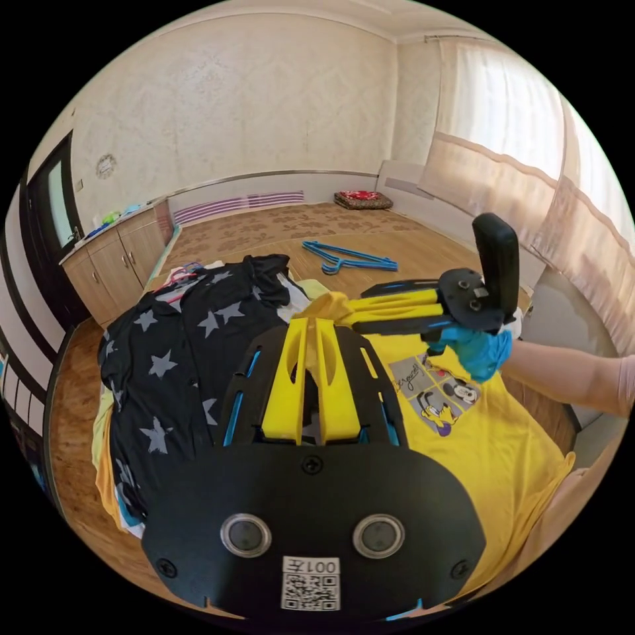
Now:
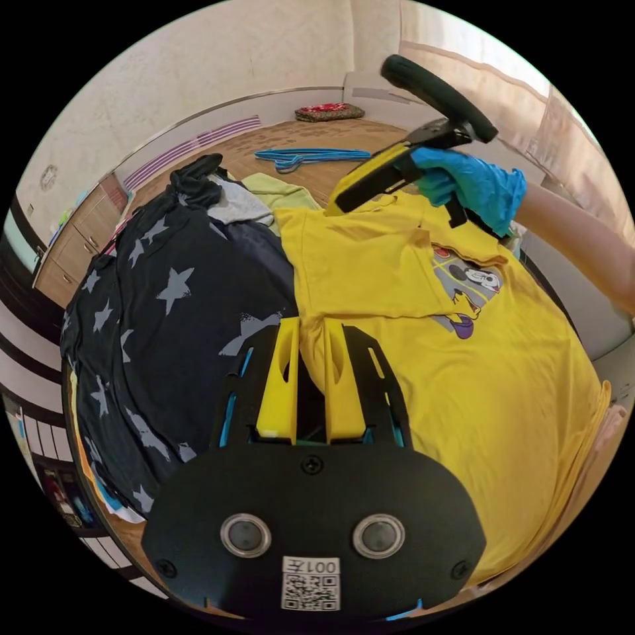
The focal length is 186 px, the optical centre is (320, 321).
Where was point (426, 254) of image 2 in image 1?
[429, 375]
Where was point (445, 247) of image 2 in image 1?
[443, 368]
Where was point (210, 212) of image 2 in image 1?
[278, 311]
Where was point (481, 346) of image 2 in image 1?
[456, 441]
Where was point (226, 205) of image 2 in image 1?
[290, 308]
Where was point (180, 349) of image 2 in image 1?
hidden
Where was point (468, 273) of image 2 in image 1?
[456, 389]
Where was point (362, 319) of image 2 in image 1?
hidden
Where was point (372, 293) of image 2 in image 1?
hidden
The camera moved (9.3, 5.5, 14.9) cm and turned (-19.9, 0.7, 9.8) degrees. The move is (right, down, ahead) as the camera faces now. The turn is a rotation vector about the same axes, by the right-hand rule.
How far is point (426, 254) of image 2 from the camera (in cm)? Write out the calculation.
Same point in image 1: (429, 375)
Lens distortion: too large to triangulate
Depth by eye ≈ 25.5 cm
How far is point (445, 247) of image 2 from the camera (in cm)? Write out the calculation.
Same point in image 1: (443, 368)
Lens distortion: too large to triangulate
Depth by eye ≈ 27.9 cm
